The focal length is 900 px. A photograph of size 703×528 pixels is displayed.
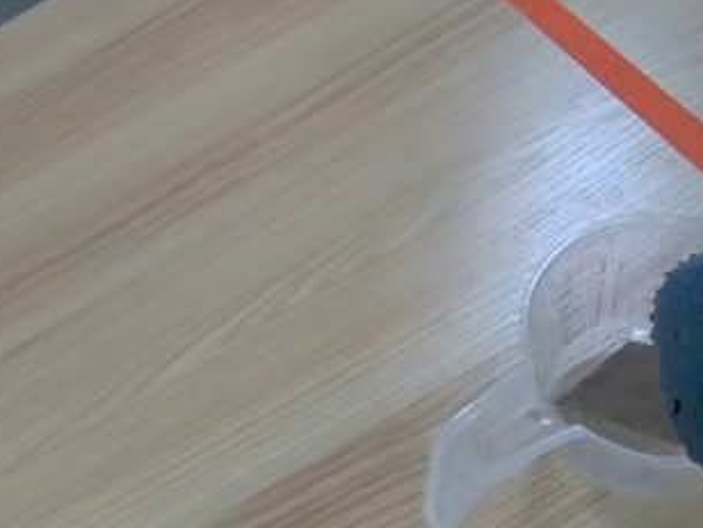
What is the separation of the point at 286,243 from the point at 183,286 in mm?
58

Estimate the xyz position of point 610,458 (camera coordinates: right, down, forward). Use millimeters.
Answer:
(83, 63, 305)

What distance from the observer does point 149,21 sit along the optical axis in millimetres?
572

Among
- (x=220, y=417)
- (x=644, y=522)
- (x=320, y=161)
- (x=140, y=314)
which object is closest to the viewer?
(x=644, y=522)

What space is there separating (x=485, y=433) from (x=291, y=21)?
0.318 m

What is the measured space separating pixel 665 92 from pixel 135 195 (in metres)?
0.284

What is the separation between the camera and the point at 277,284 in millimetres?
453

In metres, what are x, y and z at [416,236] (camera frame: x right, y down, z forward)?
(0.031, -0.014, 0.455)

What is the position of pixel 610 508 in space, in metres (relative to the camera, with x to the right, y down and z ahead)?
(0.101, 0.097, 0.374)

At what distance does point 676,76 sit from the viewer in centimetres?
47.9

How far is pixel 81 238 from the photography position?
19.25 inches

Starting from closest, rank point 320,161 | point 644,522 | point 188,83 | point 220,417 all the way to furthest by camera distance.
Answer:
point 644,522
point 220,417
point 320,161
point 188,83

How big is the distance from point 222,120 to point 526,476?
262mm

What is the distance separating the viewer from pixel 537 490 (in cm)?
38.2

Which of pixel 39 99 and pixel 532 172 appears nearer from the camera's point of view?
pixel 532 172

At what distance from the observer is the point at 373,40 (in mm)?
529

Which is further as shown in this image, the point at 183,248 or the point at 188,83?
the point at 188,83

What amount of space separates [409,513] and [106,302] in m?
0.192

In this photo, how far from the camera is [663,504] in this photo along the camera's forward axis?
0.372m

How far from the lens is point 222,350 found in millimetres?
439

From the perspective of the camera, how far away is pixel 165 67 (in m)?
0.547

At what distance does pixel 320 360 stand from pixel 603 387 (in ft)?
0.410

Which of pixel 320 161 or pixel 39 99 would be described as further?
pixel 39 99
